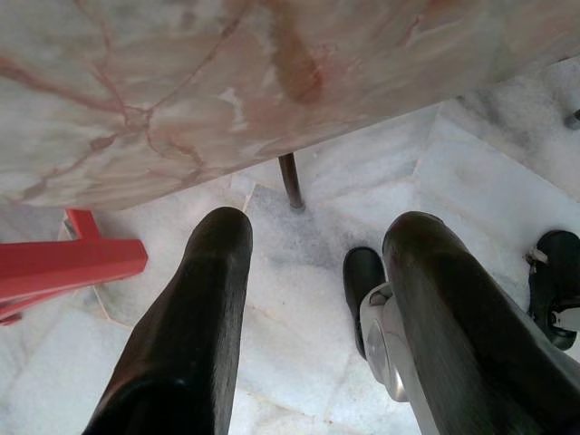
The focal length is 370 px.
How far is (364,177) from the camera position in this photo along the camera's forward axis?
64.5cm

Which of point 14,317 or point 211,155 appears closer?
point 211,155

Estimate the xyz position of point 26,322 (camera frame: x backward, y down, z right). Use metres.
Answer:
(-0.727, 0.211, -0.530)

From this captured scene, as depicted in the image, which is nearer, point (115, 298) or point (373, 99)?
point (373, 99)

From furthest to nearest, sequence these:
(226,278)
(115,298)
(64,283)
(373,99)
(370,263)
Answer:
(115,298)
(370,263)
(64,283)
(373,99)
(226,278)

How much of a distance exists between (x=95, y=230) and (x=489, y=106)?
2.271ft

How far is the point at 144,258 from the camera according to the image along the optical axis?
68.5 centimetres

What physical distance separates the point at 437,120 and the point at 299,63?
516mm

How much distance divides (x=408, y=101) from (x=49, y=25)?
0.913 feet

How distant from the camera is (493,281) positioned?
73 millimetres

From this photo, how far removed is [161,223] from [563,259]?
2.281 ft

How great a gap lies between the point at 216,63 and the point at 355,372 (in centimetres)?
61.5

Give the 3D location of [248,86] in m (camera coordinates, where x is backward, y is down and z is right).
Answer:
(-0.195, -0.069, -0.023)

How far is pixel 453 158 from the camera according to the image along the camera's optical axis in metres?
0.63

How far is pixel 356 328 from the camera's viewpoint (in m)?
0.64

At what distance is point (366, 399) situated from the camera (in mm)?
649

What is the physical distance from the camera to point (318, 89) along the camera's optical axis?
0.747 feet

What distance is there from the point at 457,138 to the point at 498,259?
22.1 centimetres

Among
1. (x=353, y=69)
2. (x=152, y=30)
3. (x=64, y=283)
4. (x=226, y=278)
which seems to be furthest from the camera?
(x=64, y=283)

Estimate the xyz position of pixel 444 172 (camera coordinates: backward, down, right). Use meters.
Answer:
(-0.633, -0.076, 0.263)

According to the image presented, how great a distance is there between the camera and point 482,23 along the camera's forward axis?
0.20 meters

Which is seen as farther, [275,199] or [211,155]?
[275,199]

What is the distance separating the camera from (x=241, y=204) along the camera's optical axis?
0.67 metres
